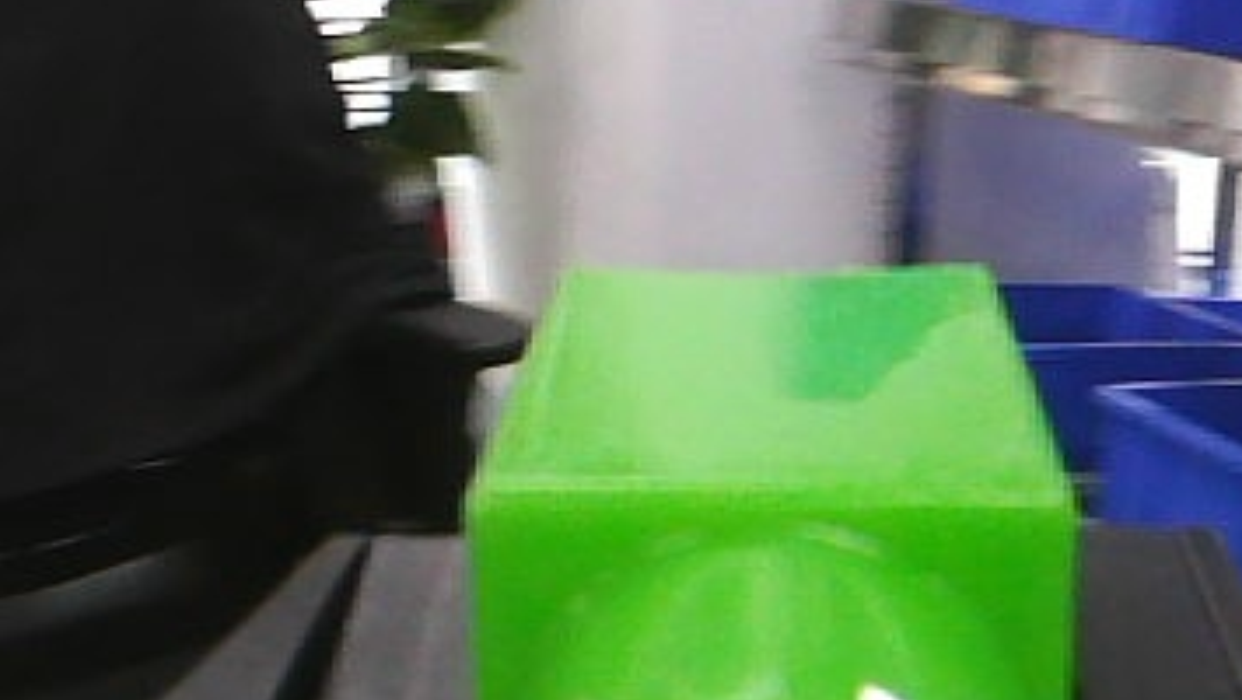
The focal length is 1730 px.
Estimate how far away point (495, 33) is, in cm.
299.0
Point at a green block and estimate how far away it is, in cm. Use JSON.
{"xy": [774, 512], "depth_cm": 8.5}
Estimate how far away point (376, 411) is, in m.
1.586
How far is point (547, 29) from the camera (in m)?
2.801
